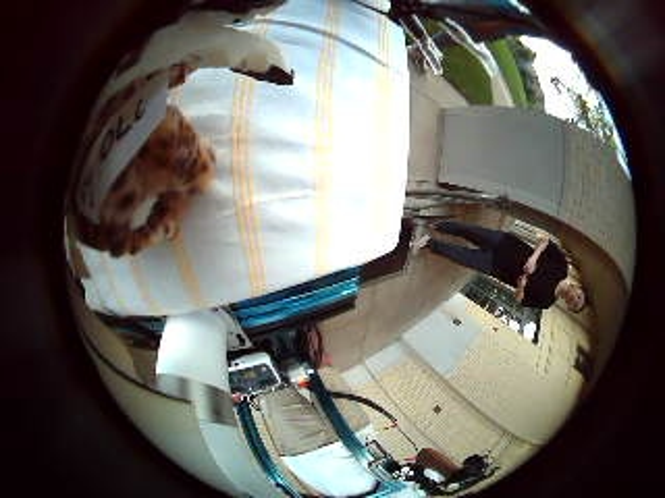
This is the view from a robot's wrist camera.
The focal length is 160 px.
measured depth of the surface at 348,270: 274 mm
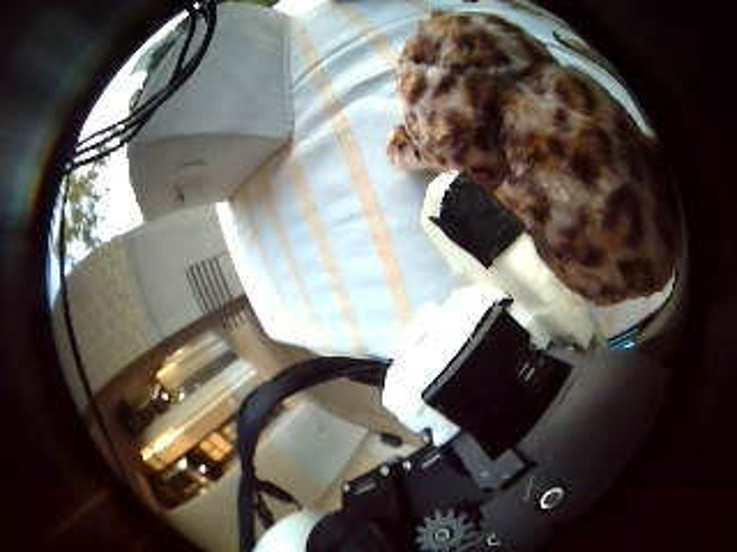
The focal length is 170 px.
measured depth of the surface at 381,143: 110 mm
